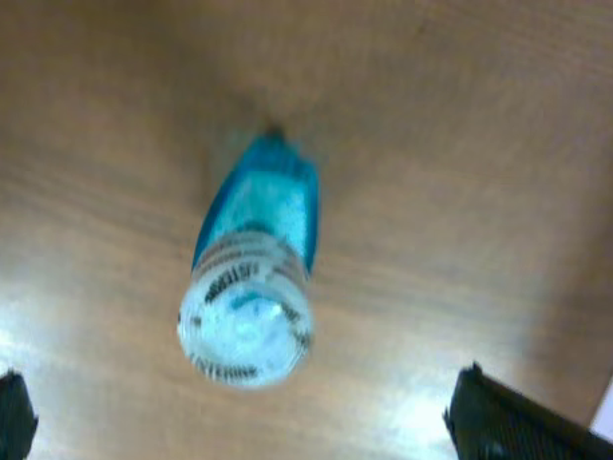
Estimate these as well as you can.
The sideways correction needed to align the end effector with the translucent turquoise plastic bottle at <245, 316> is 0.1 cm right.
Counting only the direction the gripper points, the translucent turquoise plastic bottle at <245, 316> is ahead of the jaw tips by 0.8 cm.
